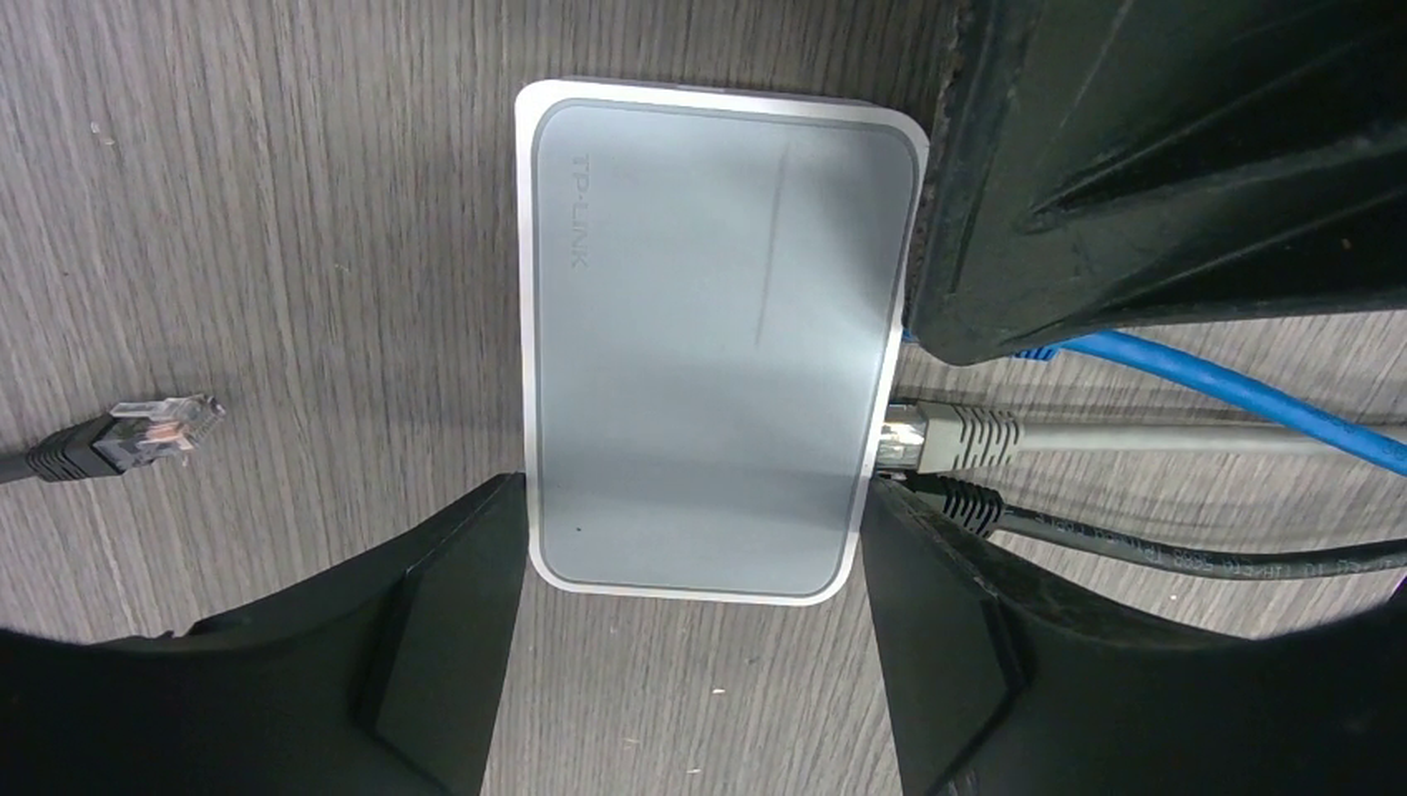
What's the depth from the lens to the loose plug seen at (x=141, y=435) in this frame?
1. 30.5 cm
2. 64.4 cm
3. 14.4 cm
3.
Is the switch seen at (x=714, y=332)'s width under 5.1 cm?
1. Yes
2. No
2.
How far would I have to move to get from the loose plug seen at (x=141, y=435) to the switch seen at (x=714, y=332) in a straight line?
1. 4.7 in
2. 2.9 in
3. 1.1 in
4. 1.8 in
1.
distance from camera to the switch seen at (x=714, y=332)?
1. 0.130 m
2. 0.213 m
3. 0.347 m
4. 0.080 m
1.
